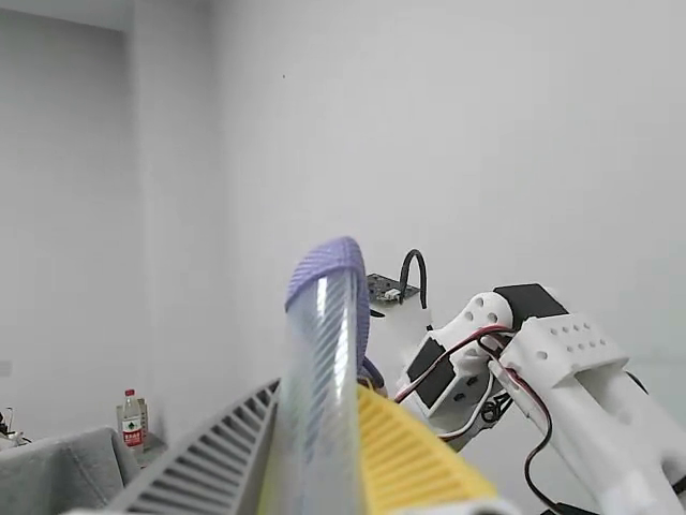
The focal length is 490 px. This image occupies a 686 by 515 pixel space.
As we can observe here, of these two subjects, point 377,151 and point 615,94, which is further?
point 377,151

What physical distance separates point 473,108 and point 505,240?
27.9 centimetres

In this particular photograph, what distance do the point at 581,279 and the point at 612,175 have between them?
0.551 feet

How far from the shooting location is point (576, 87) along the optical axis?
0.798 meters

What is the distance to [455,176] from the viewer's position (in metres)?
1.026

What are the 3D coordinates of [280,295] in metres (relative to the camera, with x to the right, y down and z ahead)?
(-0.172, 0.147, 1.635)

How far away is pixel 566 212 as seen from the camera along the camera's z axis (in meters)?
0.811

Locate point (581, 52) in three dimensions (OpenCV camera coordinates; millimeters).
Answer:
(402, -320, 786)

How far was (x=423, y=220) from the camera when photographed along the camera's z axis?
1100mm

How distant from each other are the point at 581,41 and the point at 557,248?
1.097ft

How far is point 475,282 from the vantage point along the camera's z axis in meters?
0.976

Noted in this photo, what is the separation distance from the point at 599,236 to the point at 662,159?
139mm

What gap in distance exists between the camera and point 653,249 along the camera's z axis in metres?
0.698

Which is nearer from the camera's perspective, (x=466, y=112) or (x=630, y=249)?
(x=630, y=249)

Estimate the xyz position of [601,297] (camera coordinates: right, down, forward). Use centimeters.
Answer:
(41.9, 7.1, 75.8)

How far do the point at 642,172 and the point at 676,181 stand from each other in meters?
0.049

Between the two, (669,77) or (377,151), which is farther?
(377,151)

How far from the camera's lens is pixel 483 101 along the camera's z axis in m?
0.960

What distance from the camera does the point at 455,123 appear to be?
3.368 feet

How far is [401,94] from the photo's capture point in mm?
1167

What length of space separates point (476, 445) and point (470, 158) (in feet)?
1.844
